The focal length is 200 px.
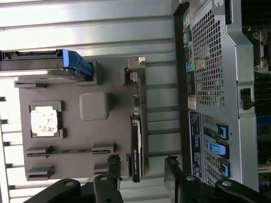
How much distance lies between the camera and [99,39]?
346 mm

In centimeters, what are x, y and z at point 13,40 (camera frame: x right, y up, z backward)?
(-21.2, 10.7, -34.2)

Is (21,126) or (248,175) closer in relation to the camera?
(248,175)

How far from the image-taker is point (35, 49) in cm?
34.4

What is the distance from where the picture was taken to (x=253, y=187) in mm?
189

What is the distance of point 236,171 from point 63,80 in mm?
245

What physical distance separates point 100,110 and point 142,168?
0.122 metres

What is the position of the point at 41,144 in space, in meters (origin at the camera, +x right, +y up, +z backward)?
(-0.162, -0.074, -0.338)

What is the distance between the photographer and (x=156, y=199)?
362 millimetres

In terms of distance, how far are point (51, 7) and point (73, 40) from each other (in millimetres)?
69

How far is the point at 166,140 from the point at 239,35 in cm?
21.6

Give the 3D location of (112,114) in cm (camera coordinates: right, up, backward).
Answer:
(-4.1, -2.3, -34.7)

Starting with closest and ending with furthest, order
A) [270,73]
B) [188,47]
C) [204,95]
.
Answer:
[204,95], [188,47], [270,73]

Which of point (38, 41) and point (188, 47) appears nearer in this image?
point (188, 47)

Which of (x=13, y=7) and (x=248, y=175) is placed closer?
(x=248, y=175)

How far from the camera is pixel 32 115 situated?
0.326 meters

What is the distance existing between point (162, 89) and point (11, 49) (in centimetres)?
27.3

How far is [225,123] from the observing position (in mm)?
212

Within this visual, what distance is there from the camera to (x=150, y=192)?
1.186ft

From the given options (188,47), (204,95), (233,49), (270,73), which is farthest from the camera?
(270,73)

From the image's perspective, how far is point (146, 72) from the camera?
1.152 feet

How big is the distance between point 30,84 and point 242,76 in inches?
11.26

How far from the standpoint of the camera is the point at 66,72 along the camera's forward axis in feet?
0.674
